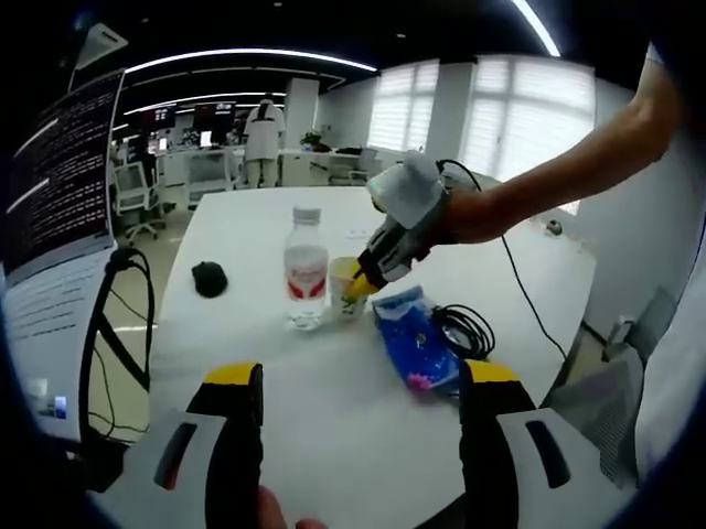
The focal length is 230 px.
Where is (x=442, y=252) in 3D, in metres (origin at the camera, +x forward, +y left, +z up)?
(0.635, -0.235, 0.029)

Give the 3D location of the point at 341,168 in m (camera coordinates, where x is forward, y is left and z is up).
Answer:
(3.669, 0.312, 1.585)

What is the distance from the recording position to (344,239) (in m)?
0.616

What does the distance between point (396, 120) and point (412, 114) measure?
44.1 centimetres

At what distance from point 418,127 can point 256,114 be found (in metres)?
2.630

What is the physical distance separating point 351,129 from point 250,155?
11.923 ft

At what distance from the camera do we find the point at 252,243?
531 millimetres

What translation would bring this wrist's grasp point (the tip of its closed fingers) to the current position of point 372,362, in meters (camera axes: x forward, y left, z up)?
(0.170, -0.019, -0.082)

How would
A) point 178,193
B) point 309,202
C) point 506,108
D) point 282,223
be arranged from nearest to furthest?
point 282,223 < point 309,202 < point 506,108 < point 178,193

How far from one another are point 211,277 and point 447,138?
353.1cm

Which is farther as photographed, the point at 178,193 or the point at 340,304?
the point at 178,193

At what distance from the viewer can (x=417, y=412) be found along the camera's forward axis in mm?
232

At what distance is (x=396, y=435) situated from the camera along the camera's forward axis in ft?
0.669

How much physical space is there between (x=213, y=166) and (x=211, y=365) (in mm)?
2388

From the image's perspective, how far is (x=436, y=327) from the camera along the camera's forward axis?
1.025 ft

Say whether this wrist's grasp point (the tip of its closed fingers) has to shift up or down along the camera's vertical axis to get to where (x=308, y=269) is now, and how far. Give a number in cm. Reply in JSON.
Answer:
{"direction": "up", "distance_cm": 4.3}

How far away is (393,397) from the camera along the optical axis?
250 mm

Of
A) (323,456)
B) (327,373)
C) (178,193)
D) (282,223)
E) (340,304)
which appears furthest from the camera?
(178,193)

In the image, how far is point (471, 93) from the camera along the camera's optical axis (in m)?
2.356

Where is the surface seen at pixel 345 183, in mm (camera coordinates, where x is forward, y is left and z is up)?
(3193, 204, 1133)

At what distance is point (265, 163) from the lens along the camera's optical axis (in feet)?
8.309

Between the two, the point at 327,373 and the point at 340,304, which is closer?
the point at 327,373

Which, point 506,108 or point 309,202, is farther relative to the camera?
point 506,108

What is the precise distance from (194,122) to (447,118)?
363.3 centimetres

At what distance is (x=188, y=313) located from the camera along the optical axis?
300mm

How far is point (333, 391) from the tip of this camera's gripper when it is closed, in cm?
16.3

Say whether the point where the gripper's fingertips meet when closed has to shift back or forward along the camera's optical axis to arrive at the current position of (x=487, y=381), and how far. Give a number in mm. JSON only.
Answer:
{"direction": "back", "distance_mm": 41}
